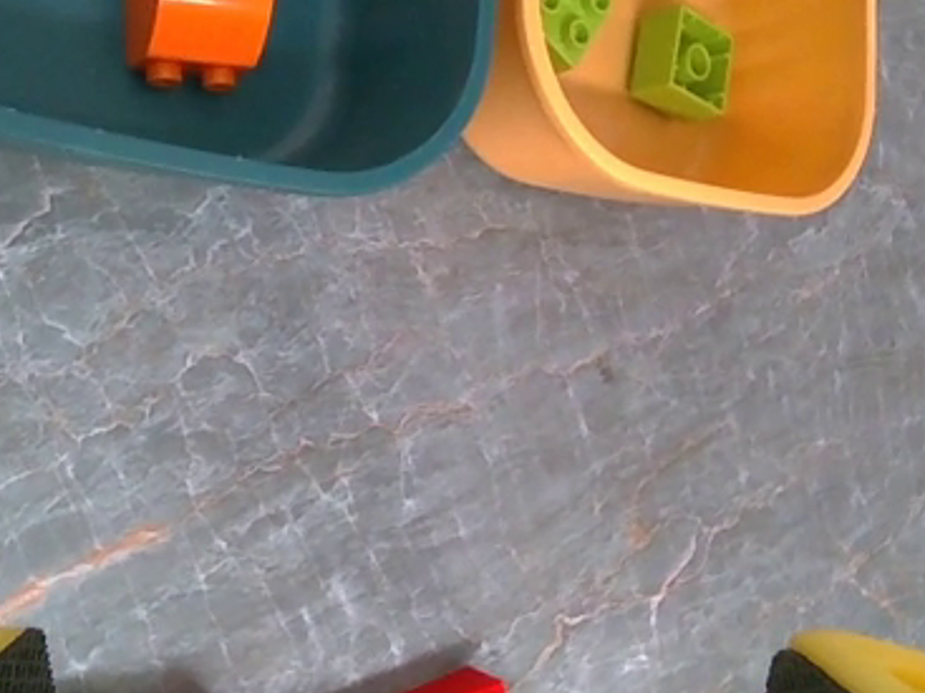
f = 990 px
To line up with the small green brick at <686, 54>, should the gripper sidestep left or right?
right
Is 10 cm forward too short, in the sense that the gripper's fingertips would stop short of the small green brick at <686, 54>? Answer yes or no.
yes
